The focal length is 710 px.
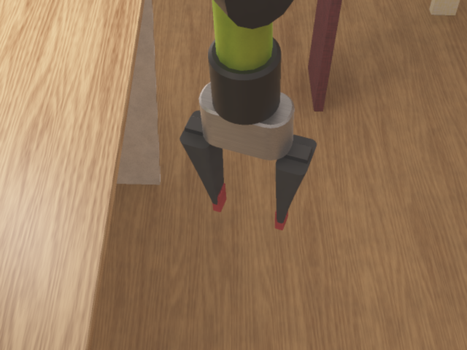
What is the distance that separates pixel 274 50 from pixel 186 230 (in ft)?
4.680

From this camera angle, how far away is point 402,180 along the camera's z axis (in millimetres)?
2066

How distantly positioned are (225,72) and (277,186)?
0.138 meters

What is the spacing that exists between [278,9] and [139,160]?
1531 mm

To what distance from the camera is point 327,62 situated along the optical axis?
6.990 ft

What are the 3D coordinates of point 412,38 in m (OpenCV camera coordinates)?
(0.658, -0.503, 2.592)

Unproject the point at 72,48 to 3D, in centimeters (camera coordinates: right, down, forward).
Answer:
(-30.8, -24.3, 135.2)

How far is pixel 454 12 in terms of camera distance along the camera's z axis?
2.698 metres

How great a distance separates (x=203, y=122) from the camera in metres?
0.562

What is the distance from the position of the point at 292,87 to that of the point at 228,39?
1.906m

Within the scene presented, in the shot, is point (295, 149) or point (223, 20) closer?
point (223, 20)

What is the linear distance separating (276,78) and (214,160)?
0.429 feet

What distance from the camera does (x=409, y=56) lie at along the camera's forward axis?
8.234ft

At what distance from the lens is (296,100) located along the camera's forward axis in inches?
90.90

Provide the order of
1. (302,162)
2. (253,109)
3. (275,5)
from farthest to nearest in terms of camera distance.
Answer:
(302,162) → (253,109) → (275,5)

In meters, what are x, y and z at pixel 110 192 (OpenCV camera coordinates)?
(-0.190, 0.028, 1.090)

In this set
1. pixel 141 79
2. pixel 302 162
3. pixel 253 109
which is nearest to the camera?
pixel 253 109

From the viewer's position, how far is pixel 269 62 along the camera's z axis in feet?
1.620

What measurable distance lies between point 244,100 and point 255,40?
0.051m

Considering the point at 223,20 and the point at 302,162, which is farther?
the point at 302,162

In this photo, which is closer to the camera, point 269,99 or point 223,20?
point 223,20

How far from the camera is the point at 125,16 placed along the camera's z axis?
56.58 inches

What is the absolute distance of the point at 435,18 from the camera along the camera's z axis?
8.834 feet
